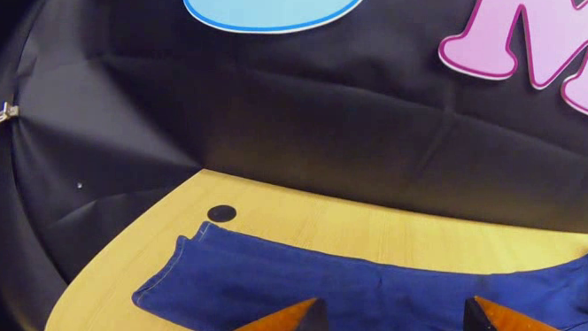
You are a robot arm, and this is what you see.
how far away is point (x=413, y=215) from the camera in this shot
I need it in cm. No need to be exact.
Somewhere near 49 cm.
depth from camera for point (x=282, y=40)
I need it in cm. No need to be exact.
Around 36 cm.
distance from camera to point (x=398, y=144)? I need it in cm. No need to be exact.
Roughly 41 cm.
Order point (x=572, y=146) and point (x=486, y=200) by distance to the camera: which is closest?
Point (x=572, y=146) is nearer the lens.
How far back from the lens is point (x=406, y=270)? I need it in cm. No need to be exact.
Looks like 36 cm.
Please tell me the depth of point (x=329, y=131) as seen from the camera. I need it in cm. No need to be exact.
Approximately 44 cm.
